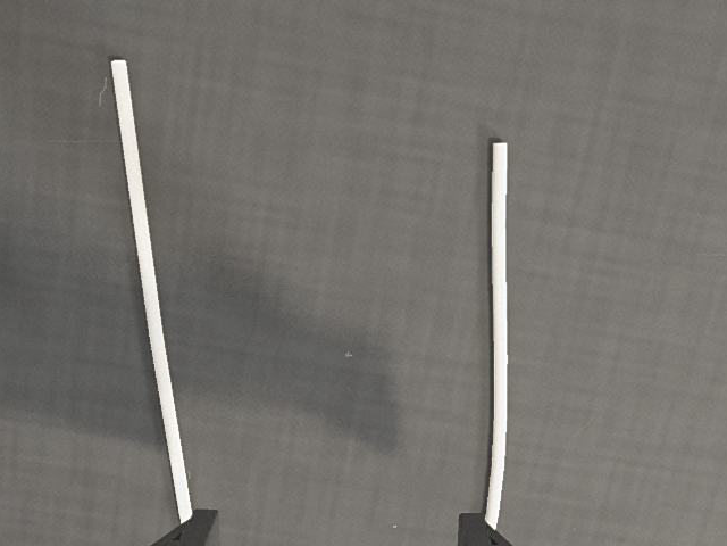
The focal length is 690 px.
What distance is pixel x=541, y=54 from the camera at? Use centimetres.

18.0cm

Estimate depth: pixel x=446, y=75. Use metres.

0.182m

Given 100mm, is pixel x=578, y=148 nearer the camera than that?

No

